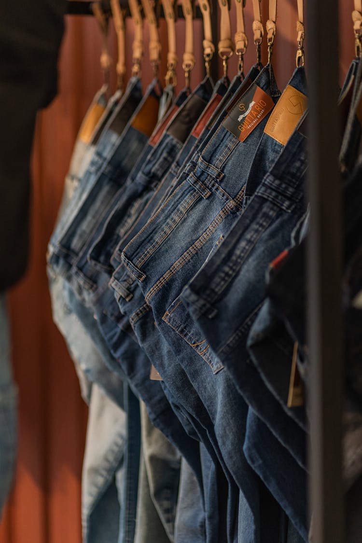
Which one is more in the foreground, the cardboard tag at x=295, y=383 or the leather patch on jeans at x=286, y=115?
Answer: The cardboard tag
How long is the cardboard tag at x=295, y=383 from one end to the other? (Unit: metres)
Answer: ~0.075 meters
